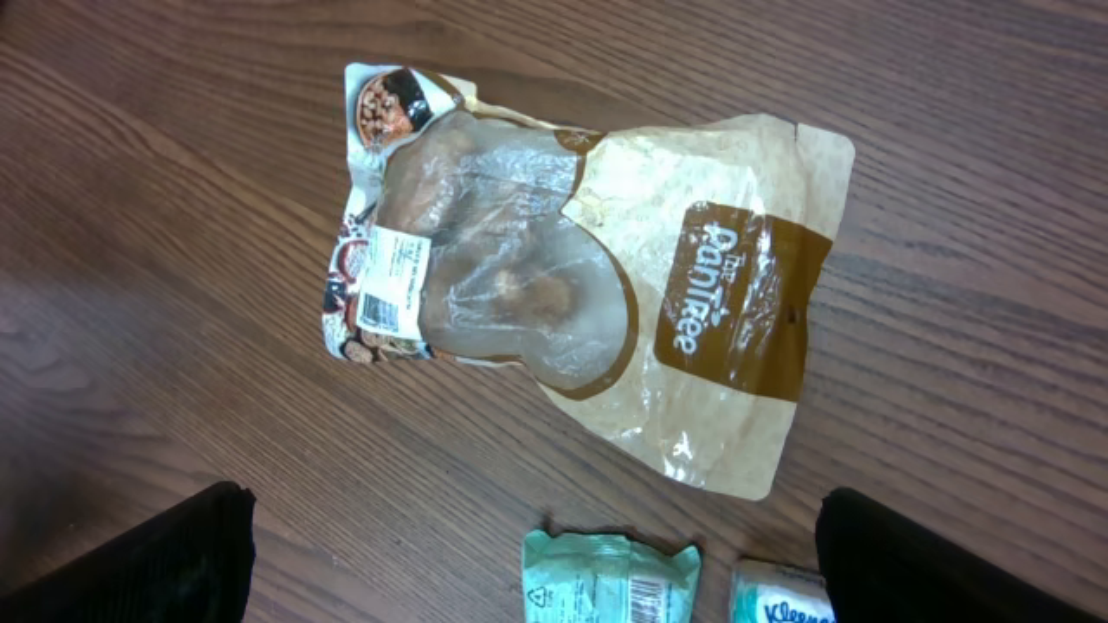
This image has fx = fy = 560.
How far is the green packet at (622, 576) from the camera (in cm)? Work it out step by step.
True span ≈ 7.8 cm
Edges: (523, 576), (698, 576)
Span in pixels = 698 - 523 = 175 px
Distance from the camera = focal length × true span / span in pixels = 560 × 7.8 / 175 = 25.0 cm
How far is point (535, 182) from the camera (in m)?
0.233
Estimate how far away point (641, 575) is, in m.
0.245
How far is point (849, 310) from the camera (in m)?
0.237
